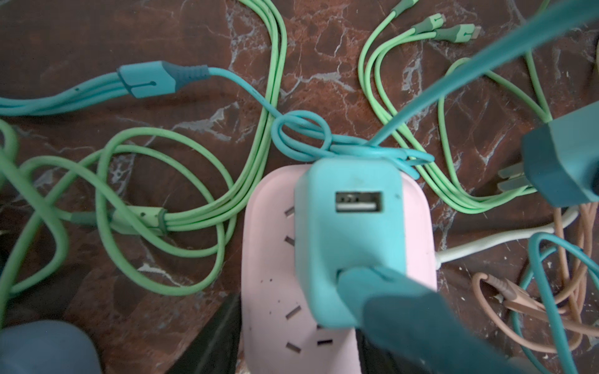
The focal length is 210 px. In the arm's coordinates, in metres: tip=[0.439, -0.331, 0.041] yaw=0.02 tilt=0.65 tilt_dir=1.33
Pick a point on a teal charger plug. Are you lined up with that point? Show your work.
Teal charger plug: at (350, 232)
Where the gripper would land if lowered straight down: (296, 307)
Gap right in the image ≈ 0.004 m
Gap up in the image ≈ 0.033 m
Image right, in the arm's axes = (cos(yaw), sin(yaw)) = (cos(0.02), sin(0.02)) = (1.000, 0.020)
Image up, in the arm's axes = (-sin(yaw), cos(yaw)) = (-0.020, 1.000)
Move = gap right × image right + gap up × image up = 0.004 × (1.000, 0.020) + 0.033 × (-0.020, 1.000) = (0.003, 0.033) m
New position = tip + move = (0.439, -0.331) + (0.003, 0.033) = (0.442, -0.298) m
Distance to move = √(0.003² + 0.033²) = 0.033 m
Lined up (within 0.02 m)? 0.033 ≥ 0.02, so no
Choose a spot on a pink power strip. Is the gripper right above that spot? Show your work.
Pink power strip: at (288, 346)
Where the gripper would land if lowered straight down: (296, 307)
Gap right in the image ≈ -0.004 m
Gap up in the image ≈ -0.013 m
Image right, in the arm's axes = (cos(yaw), sin(yaw)) = (cos(0.02), sin(0.02)) = (1.000, 0.020)
Image up, in the arm's axes = (-sin(yaw), cos(yaw)) = (-0.020, 1.000)
Move = gap right × image right + gap up × image up = -0.004 × (1.000, 0.020) + (-0.013) × (-0.020, 1.000) = (-0.004, -0.013) m
New position = tip + move = (0.439, -0.331) + (-0.004, -0.013) = (0.435, -0.344) m
Distance to move = √((-0.004)² + (-0.013)²) = 0.014 m
Lined up (within 0.02 m)? 0.014 < 0.02, so yes
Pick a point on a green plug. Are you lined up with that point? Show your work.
Green plug: at (460, 33)
Where the gripper would land if lowered straight down: (296, 307)
Gap right in the image ≈ 0.130 m
Gap up in the image ≈ 0.167 m
Image right, in the arm's axes = (cos(yaw), sin(yaw)) = (cos(0.02), sin(0.02)) = (1.000, 0.020)
Image up, in the arm's axes = (-sin(yaw), cos(yaw)) = (-0.020, 1.000)
Move = gap right × image right + gap up × image up = 0.130 × (1.000, 0.020) + 0.167 × (-0.020, 1.000) = (0.127, 0.170) m
New position = tip + move = (0.439, -0.331) + (0.127, 0.170) = (0.566, -0.161) m
Distance to move = √(0.127² + 0.170²) = 0.212 m
Lined up (within 0.02 m)? 0.212 ≥ 0.02, so no
